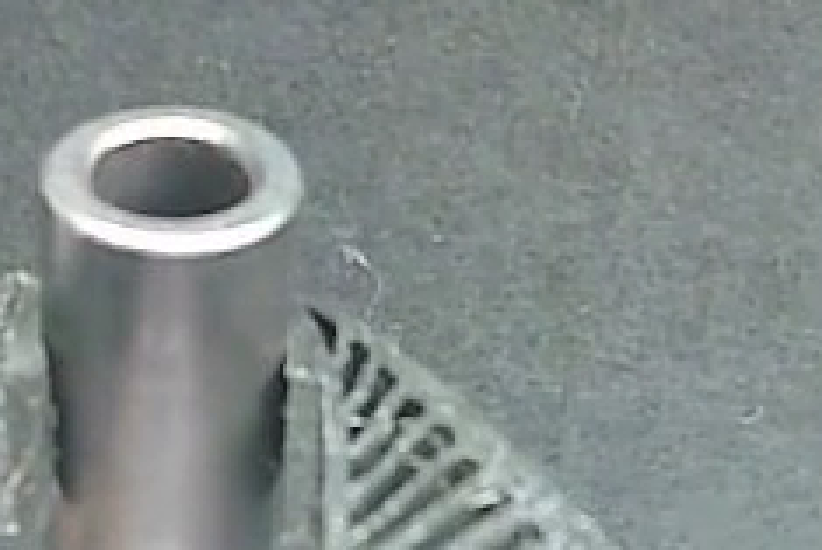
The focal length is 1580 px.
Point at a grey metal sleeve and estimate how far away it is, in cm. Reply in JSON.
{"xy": [166, 394], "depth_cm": 12.0}
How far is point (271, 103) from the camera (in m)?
0.240
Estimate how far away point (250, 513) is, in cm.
12.8
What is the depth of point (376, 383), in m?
0.119
